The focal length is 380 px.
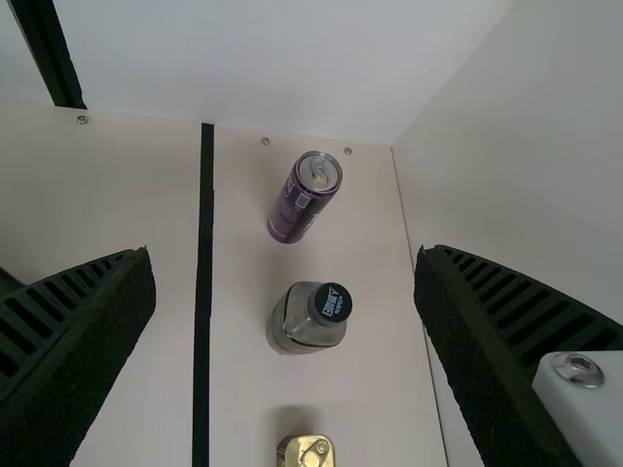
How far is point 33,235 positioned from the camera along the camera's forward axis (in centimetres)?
44.9

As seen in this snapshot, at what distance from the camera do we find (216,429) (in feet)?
1.410

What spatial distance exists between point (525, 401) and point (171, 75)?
0.536 m

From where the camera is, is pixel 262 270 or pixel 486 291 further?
pixel 262 270

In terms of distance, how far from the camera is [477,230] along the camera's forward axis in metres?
0.478

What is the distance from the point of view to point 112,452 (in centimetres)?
39.2

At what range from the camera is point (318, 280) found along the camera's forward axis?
1.764 feet

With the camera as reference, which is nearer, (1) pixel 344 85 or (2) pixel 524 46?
(2) pixel 524 46

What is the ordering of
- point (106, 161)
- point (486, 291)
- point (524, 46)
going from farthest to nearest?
point (106, 161)
point (524, 46)
point (486, 291)

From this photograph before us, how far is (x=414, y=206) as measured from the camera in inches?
23.95

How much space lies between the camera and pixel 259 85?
52.2 centimetres

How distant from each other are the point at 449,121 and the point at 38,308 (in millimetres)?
551

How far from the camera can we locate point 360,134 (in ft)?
2.102

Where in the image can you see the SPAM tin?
[307, 453]

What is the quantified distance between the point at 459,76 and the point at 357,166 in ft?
0.667

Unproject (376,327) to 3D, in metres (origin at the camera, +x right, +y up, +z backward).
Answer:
(0.090, -0.133, -0.539)

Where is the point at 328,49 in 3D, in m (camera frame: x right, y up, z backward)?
(0.020, 0.230, -0.477)

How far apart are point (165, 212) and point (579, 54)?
0.495m
